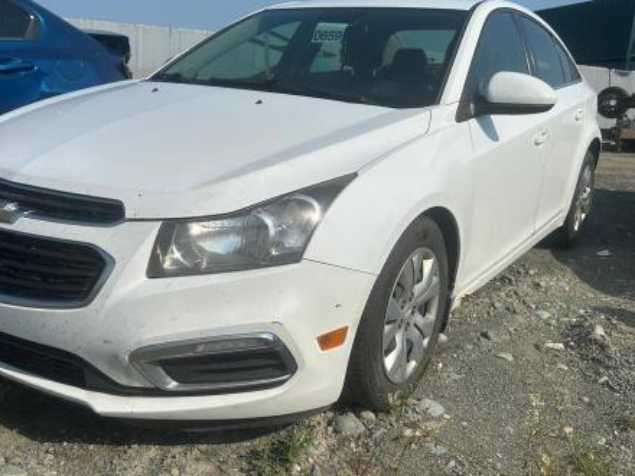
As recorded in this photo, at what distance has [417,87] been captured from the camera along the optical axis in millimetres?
3142

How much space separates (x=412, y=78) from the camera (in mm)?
3202

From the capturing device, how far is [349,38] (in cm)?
358

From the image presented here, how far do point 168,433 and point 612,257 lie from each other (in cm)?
361

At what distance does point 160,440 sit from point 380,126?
51.8 inches

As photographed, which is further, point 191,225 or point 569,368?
point 569,368

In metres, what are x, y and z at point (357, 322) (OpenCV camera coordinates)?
(0.12, 0.27, 2.41)

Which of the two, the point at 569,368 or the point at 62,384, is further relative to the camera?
the point at 569,368

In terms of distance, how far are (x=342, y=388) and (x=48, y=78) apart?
2.89 metres

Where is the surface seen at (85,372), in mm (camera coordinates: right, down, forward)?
(-699, 407, 2258)

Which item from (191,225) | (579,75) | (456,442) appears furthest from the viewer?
(579,75)

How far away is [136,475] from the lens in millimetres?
2311

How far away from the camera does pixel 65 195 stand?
228cm

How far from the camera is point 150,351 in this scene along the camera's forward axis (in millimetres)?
2177

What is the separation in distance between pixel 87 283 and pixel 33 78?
2556mm

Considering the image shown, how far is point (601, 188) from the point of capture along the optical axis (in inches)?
308

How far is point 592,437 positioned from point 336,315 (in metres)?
1.14

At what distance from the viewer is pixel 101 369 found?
87.6 inches

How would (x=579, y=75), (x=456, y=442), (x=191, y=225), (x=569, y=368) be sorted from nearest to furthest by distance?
1. (x=191, y=225)
2. (x=456, y=442)
3. (x=569, y=368)
4. (x=579, y=75)

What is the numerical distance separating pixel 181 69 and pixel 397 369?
1967mm

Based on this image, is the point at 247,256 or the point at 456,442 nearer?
the point at 247,256

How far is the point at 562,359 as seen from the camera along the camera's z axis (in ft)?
11.3

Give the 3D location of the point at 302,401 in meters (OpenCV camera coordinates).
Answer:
(-0.05, 0.51, 2.35)
